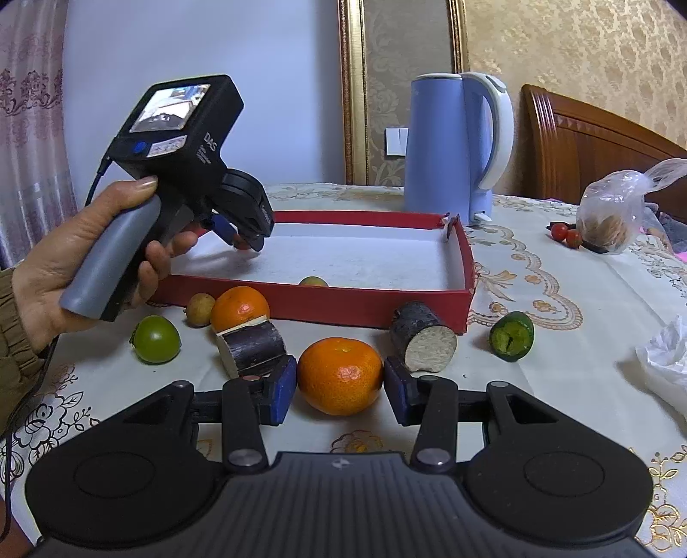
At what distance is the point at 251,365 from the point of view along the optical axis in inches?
6.94

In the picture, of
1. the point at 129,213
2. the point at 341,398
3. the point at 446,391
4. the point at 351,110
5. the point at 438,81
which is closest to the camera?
the point at 446,391

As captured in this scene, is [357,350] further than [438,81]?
No

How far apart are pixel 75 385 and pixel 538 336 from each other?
35.4 cm

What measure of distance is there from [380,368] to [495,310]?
0.503 ft

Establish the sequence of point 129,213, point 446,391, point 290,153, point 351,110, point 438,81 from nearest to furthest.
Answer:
point 446,391
point 129,213
point 438,81
point 351,110
point 290,153

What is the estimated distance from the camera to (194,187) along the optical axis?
0.642 feet

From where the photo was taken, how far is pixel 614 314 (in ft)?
0.72

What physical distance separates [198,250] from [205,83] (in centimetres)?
24.8

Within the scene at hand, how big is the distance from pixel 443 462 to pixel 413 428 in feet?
0.35

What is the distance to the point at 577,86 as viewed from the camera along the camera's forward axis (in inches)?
31.57

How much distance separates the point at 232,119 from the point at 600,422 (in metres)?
0.31

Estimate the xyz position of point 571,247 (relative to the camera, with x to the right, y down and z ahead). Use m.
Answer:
(0.328, -0.055, 0.366)

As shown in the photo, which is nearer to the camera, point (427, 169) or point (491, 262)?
point (491, 262)

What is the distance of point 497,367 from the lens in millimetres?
186

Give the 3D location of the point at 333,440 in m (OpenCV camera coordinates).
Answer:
(-0.003, 0.077, 0.147)

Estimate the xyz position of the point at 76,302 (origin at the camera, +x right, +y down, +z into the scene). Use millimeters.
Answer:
(-149, 9, 137)

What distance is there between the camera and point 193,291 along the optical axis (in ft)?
0.84

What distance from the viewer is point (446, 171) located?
16.58 inches

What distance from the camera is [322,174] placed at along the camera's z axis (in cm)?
105.4

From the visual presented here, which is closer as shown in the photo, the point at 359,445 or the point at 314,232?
the point at 359,445

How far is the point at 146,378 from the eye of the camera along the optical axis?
0.610 ft

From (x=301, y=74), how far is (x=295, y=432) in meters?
1.08
